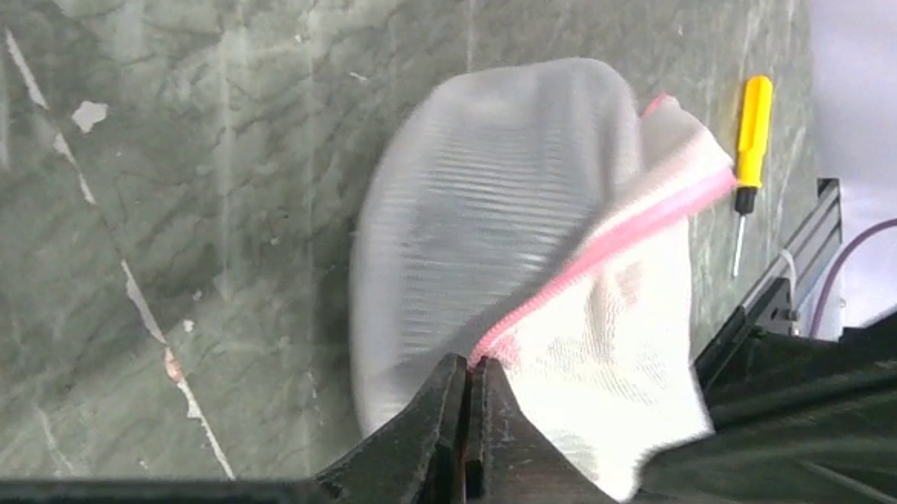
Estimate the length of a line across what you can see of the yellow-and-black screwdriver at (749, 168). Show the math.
True size ≈ 14.5 cm
Edge pixels: (736, 275), (761, 76)
Size in pixels = sqrt((761 - 736)^2 + (275 - 76)^2) = 201 px
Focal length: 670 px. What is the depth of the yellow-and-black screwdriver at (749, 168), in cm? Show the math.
Distance = focal length * true size / size in pixels = 670 * 14.5 / 201 = 48.3 cm
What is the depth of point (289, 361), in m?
0.215
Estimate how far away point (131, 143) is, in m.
0.172
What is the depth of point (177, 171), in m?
0.182
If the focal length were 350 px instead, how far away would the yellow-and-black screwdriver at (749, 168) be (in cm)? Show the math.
Distance = focal length * true size / size in pixels = 350 * 14.5 / 201 = 25.2 cm
